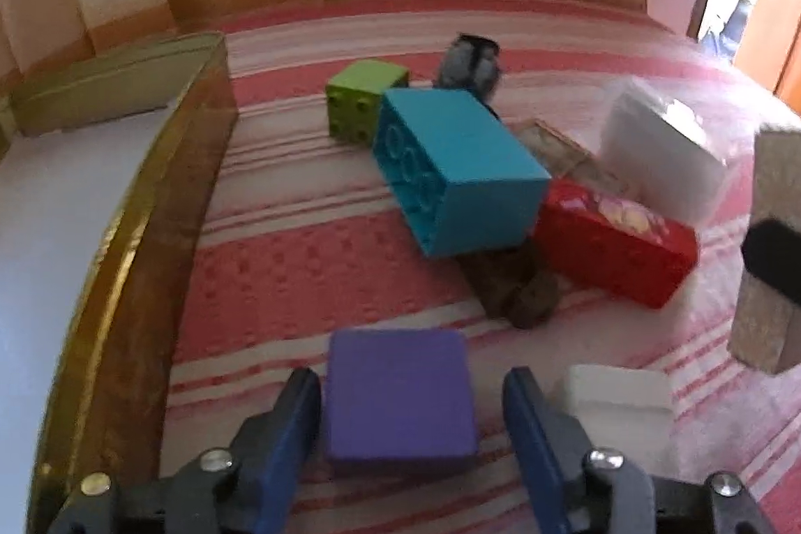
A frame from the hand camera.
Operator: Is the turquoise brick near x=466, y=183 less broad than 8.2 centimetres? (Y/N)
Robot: Y
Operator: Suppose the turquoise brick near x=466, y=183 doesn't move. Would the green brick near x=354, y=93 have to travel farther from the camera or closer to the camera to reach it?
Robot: closer
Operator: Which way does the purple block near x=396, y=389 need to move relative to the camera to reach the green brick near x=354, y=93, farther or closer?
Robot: farther
